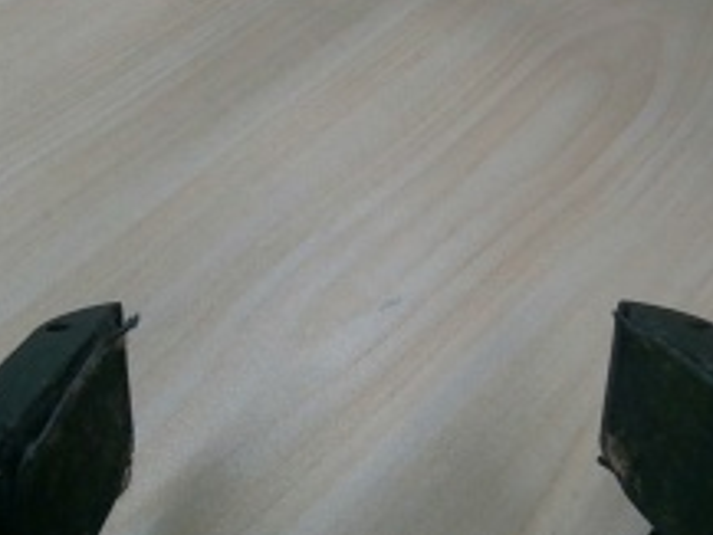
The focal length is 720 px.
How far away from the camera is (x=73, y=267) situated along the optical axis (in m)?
0.140

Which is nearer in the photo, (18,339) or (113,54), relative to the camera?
(18,339)

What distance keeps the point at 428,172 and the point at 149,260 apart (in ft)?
0.207

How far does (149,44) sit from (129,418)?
112 mm

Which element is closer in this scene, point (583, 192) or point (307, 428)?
point (307, 428)

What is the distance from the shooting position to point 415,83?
0.174 meters

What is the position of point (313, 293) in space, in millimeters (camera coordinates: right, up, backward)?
(-9, -5, -140)

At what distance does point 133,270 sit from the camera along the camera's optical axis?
140mm

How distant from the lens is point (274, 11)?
18.7cm

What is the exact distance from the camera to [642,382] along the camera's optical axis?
8.8cm

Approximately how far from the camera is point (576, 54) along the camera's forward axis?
18.3 centimetres

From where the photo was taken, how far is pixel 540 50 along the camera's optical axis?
0.601 feet

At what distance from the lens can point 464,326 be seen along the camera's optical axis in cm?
13.8

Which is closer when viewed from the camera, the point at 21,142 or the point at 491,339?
the point at 491,339

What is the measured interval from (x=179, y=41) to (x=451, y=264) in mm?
91

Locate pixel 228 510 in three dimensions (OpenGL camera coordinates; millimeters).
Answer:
(-21, -40, -116)

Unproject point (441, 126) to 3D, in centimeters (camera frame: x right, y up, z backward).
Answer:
(1.9, 3.2, -16.7)

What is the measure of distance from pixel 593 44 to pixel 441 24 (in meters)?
0.038

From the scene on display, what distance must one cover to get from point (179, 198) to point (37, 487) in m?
0.093

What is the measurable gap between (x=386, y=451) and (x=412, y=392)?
0.49 inches

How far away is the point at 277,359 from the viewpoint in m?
0.132
